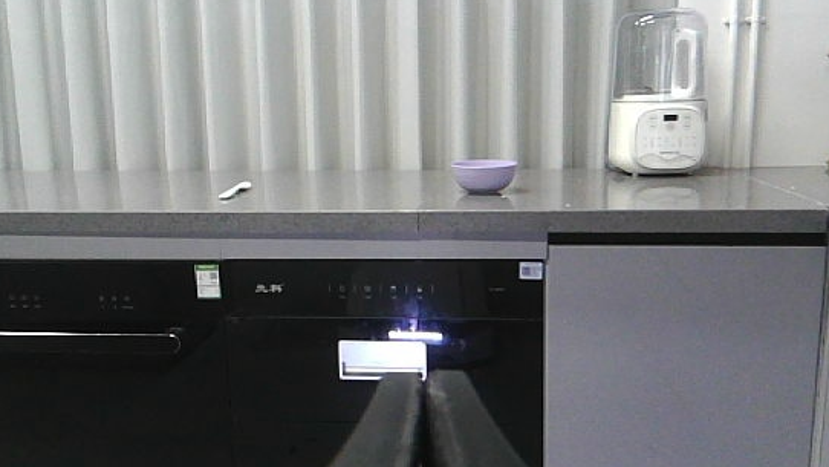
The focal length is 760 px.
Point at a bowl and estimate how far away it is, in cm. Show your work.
Position in the image: (479, 176)
Opposite edges: (455, 176), (513, 176)
Size in pixels = 513 - 455 = 58 px
Actual size ~ 11.2 cm
Depth = focal length * actual size / size in pixels = 760 * 11.2 / 58 = 146.8 cm
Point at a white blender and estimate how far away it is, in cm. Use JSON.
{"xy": [656, 138], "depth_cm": 165.0}
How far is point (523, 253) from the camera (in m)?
1.312
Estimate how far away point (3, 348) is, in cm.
142.3
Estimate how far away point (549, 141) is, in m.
1.898
